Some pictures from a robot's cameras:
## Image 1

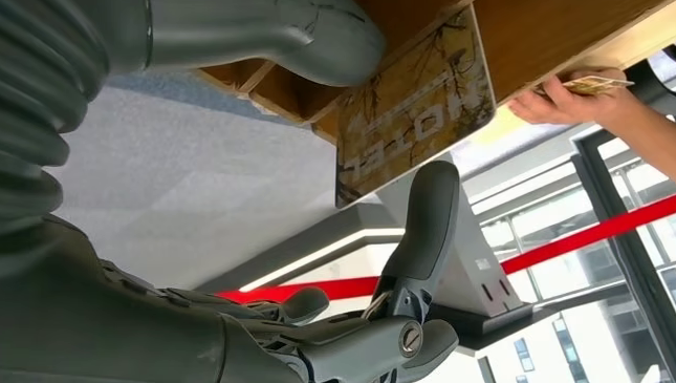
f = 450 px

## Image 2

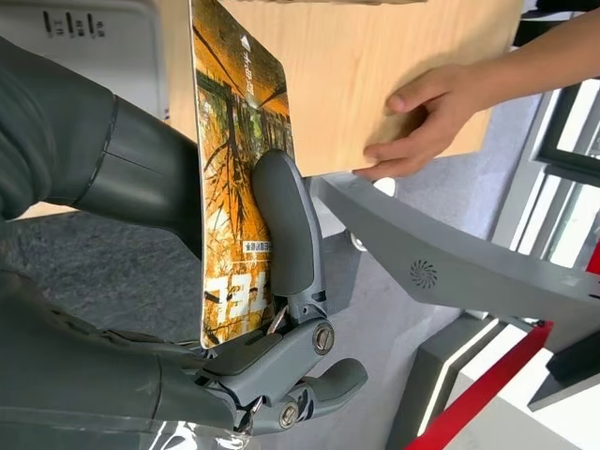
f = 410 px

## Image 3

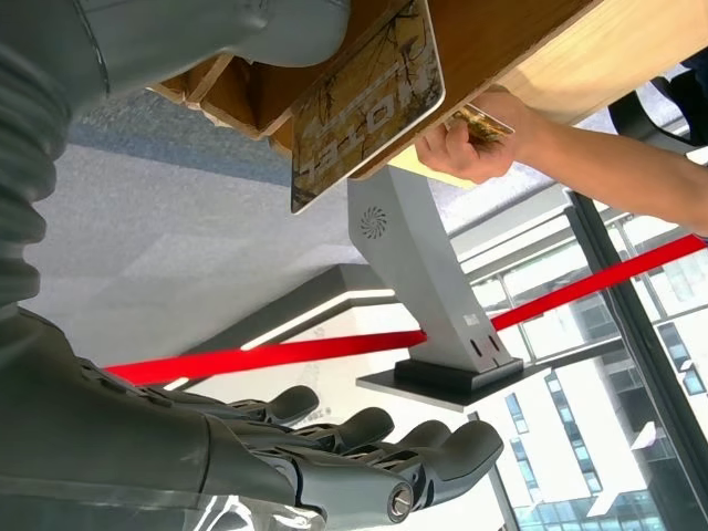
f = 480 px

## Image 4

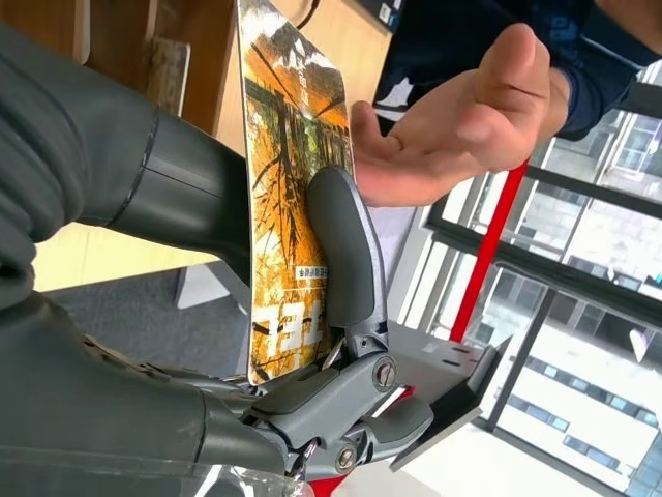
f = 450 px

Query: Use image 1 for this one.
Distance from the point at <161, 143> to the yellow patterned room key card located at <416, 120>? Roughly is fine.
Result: 2.0 metres
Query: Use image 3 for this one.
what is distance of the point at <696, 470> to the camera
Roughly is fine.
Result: I'd estimate 2.7 metres.
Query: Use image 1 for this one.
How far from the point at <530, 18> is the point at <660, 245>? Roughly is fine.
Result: Close to 3.4 metres.
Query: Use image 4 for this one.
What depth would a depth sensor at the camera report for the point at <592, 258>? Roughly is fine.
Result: Somewhere near 3.1 metres.
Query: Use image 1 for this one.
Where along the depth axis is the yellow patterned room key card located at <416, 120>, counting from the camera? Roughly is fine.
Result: Close to 0.1 metres.
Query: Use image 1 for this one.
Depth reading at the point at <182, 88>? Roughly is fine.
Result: Depth: 1.6 metres.
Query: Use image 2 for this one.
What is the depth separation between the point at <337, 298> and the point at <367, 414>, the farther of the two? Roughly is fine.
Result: It's 0.9 metres farther away.
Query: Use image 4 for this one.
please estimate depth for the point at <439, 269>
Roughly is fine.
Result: 3.9 metres, roughly.
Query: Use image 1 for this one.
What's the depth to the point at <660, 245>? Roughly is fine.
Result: Looks like 2.8 metres.
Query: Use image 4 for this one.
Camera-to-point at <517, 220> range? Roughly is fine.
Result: It's roughly 3.3 metres from the lens.
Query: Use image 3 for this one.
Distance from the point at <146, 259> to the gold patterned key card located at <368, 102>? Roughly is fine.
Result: Roughly 2.5 metres in a straight line.
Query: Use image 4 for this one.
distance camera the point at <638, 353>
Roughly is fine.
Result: The camera is 2.9 metres from the point at <638, 353>.
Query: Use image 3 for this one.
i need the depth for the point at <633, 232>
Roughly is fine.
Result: That's 3.2 metres.
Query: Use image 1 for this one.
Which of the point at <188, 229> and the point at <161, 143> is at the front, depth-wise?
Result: That would be the point at <161, 143>.
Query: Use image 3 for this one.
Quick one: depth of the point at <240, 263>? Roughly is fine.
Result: Looks like 2.8 metres.
